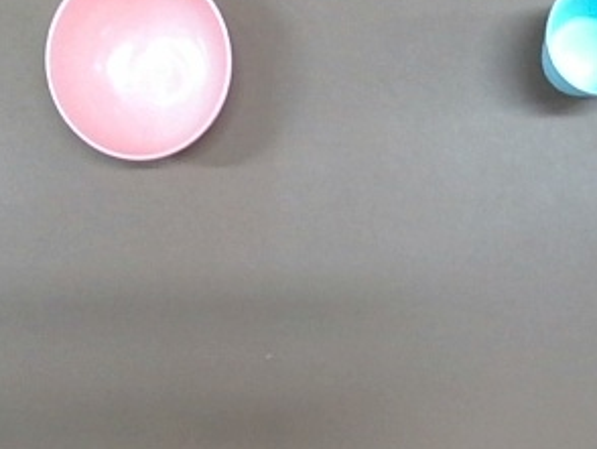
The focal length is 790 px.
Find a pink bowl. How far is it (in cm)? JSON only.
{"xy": [139, 47], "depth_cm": 59.5}
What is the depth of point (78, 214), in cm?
63.0
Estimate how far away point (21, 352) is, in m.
0.654
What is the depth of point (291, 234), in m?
0.612
